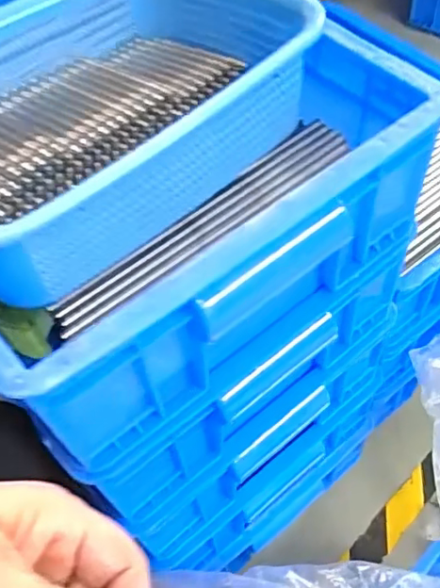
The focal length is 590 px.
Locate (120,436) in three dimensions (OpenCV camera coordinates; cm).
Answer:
(-5.8, 8.6, 34.2)

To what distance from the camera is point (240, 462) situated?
471 millimetres

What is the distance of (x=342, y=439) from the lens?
2.147ft

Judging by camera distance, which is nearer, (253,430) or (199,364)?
(199,364)

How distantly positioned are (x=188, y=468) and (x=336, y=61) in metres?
0.301

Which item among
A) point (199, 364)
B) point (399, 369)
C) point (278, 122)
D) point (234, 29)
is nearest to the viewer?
point (199, 364)

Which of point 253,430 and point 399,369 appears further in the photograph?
point 399,369

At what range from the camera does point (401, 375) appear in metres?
0.706

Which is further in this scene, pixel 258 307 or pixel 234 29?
pixel 234 29

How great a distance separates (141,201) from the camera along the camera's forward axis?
1.140 ft

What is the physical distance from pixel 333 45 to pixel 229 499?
374 millimetres

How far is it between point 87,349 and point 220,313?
11.5 centimetres

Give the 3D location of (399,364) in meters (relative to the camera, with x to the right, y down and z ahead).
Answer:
(0.217, 0.087, 0.689)

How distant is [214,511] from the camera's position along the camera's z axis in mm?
518

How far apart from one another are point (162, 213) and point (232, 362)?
0.336 ft

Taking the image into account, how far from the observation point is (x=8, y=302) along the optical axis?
0.349 m

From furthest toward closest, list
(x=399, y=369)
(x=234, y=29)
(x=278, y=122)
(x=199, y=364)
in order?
(x=399, y=369) → (x=234, y=29) → (x=278, y=122) → (x=199, y=364)

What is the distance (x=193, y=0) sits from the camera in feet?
1.561

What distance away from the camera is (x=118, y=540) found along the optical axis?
8.85 inches

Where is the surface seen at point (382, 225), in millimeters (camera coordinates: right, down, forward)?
(114, -45, 415)

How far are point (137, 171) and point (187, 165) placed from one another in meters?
0.044

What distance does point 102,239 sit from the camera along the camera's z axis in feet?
1.134

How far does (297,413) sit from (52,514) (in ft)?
1.004
